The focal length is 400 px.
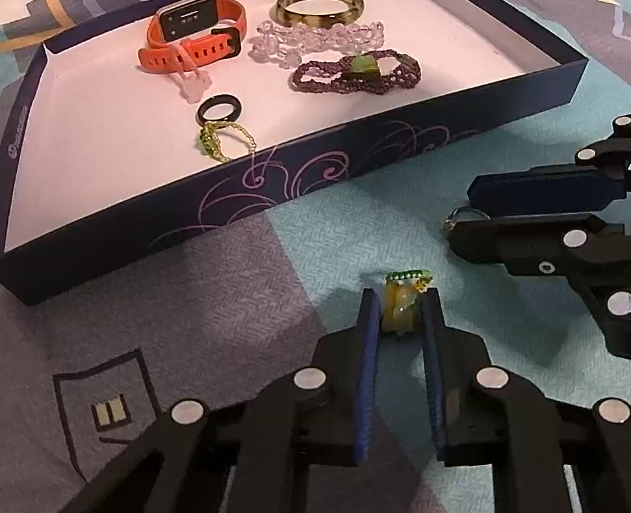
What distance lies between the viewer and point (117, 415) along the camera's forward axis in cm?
11.6

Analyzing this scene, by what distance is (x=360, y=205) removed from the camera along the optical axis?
0.507ft

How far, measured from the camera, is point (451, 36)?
22.0cm

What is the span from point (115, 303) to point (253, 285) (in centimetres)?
5.5

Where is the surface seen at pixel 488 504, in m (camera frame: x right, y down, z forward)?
(0.046, 0.077, 0.095)

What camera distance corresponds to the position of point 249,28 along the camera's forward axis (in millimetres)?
229

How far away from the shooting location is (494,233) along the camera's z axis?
12.3 centimetres

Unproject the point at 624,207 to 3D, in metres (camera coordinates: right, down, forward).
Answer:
(0.141, -0.019, 0.143)

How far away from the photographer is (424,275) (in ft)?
0.407

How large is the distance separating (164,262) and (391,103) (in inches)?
5.05

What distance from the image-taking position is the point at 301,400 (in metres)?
0.078

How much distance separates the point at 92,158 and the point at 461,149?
179 mm

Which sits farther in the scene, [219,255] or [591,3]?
[591,3]

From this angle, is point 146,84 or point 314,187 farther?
point 146,84

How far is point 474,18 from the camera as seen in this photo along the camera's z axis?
0.221 meters

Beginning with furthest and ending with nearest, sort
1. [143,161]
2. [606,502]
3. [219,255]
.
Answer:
[143,161] → [219,255] → [606,502]

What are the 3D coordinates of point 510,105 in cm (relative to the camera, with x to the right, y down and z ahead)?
(9.0, -7.0, 16.1)

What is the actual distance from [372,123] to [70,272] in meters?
0.129

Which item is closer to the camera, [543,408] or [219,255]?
[543,408]

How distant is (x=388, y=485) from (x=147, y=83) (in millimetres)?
225

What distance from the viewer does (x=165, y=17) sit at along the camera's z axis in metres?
0.212

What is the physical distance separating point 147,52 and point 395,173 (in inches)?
6.29

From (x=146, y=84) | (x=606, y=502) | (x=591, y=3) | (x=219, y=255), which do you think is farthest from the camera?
(x=591, y=3)
